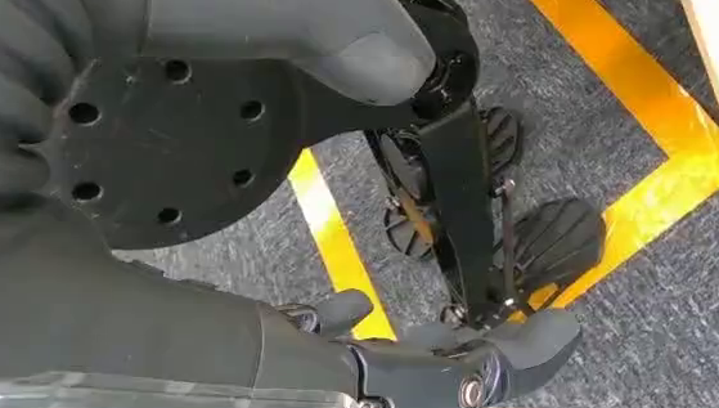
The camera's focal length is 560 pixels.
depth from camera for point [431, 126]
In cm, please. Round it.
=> 35
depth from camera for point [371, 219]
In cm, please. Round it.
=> 80
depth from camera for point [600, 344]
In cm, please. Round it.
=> 55
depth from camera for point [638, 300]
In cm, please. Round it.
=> 54
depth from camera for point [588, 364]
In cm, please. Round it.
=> 55
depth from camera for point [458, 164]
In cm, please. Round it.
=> 38
